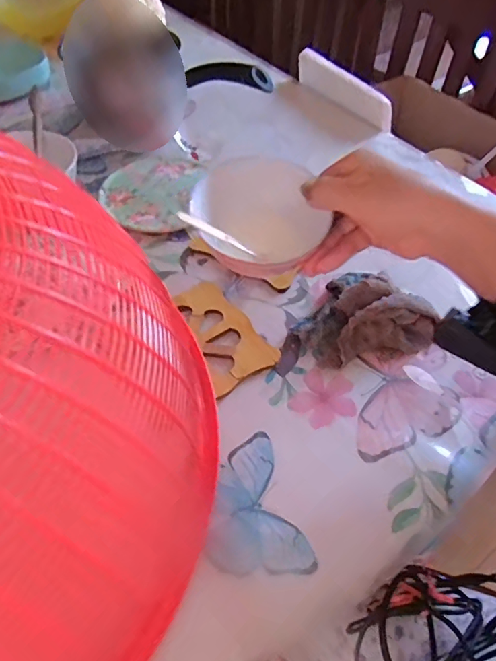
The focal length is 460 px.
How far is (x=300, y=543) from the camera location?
1.162 feet

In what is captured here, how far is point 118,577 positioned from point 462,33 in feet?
3.883

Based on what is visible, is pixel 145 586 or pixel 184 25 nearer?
pixel 145 586

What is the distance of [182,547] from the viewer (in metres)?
0.354

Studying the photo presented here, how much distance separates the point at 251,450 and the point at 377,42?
116.8 cm

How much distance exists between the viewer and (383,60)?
46.82 inches

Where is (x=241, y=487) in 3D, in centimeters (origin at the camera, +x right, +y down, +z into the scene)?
(-0.4, 13.6, 38.6)

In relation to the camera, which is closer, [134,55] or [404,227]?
[404,227]

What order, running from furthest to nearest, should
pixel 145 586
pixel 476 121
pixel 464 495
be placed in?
pixel 476 121, pixel 464 495, pixel 145 586

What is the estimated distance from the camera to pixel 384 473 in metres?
0.396

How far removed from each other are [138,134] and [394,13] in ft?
2.470

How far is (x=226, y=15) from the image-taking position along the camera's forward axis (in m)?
1.495

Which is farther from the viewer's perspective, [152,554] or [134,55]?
[134,55]

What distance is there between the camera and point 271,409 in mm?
442

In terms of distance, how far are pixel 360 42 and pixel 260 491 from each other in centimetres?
122.3

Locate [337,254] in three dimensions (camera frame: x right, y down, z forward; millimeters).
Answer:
(75, -60, 379)

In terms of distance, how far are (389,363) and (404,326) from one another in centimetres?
4.5

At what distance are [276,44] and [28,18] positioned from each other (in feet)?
2.328

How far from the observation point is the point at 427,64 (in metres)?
1.095

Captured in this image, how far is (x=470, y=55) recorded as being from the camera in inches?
40.11

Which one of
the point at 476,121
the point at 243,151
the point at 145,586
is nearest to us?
the point at 145,586

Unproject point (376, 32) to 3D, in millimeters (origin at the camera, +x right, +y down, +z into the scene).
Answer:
(318, -715, 1165)

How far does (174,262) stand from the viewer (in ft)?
1.879
